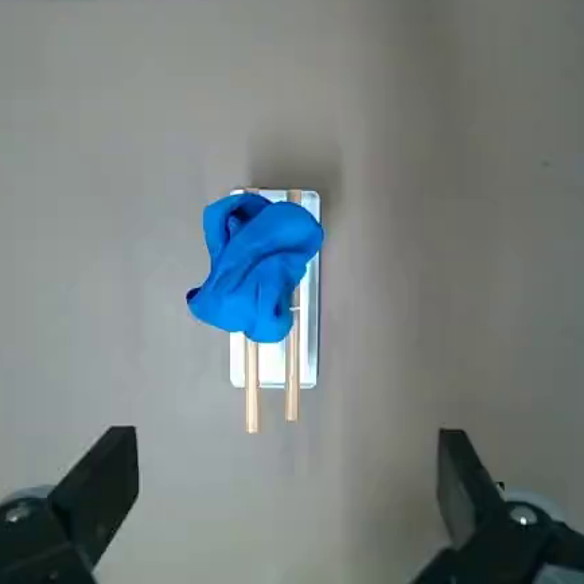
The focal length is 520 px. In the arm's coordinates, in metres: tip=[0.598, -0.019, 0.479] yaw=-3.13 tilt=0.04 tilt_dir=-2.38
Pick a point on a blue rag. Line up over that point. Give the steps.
Blue rag: pixel (260, 241)
Going straight down, the gripper lands at: (307, 271)
Error right in the picture: about -0.039 m
Error up in the picture: about 0.043 m
Picture right, in the arm's axes = (cos(yaw), sin(yaw)) = (cos(-3.13), sin(-3.13)) = (-1.000, -0.012)
Picture up, in the arm's axes = (-sin(yaw), cos(yaw)) = (0.012, -1.000)
Move = error right * picture right + error up * picture up = -0.039 * (-1.000, -0.012) + 0.043 * (0.012, -1.000) = (0.040, -0.043) m
New position = tip + move = (0.598, -0.019) + (0.040, -0.043) = (0.638, -0.062) m
Length of the move = sqrt(0.040^2 + (-0.043)^2) = 0.059 m
Lined up before moving (within 0.02 m)? 0.059 >= 0.02, so no
